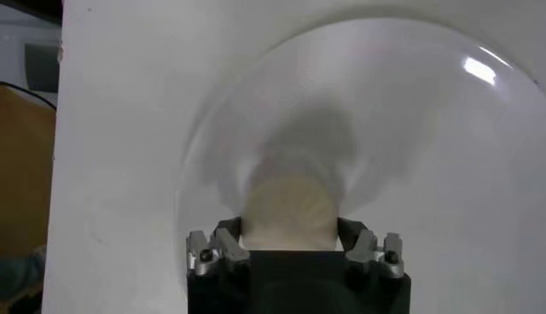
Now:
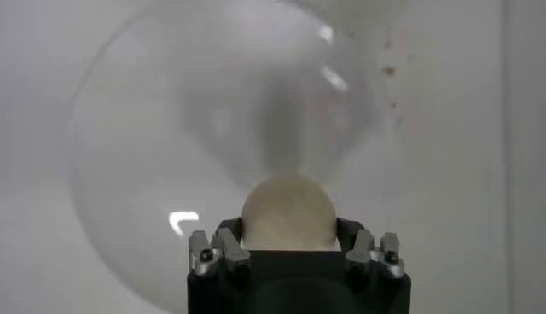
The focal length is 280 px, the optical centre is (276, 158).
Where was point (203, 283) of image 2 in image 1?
on the gripper
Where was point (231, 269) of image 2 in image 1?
on the gripper
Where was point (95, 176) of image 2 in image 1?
[202, 212]
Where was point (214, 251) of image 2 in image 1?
on the gripper
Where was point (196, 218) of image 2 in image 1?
hidden
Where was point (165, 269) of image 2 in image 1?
out of view
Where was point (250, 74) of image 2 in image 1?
[397, 119]
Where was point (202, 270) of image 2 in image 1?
on the gripper
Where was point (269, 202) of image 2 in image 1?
moved
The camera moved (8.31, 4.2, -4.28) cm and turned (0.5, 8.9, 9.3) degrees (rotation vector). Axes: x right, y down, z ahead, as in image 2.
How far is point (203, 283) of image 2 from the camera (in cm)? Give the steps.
Match in image 1: it moves with the camera, so can't triangulate
Estimated depth ≈ 13.6 cm
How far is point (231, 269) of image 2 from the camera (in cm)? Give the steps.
Match in image 1: it moves with the camera, so can't triangulate
Estimated depth ≈ 14.4 cm
